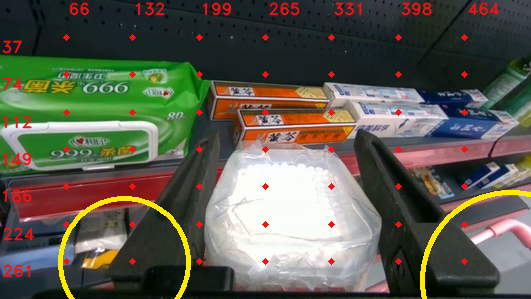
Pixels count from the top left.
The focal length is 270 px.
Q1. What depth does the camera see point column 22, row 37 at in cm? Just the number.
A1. 39.9

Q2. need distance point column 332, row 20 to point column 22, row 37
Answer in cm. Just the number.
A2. 54.3

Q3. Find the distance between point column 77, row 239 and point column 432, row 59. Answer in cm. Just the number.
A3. 99.6

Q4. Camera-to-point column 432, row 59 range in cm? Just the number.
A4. 77.0

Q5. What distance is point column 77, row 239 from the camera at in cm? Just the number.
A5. 58.5

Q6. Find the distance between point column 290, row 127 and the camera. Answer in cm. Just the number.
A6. 36.8

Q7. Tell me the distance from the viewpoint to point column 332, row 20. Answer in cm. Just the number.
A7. 58.4

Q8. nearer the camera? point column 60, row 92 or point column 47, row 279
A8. point column 60, row 92

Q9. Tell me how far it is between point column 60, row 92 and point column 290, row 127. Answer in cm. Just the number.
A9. 24.9

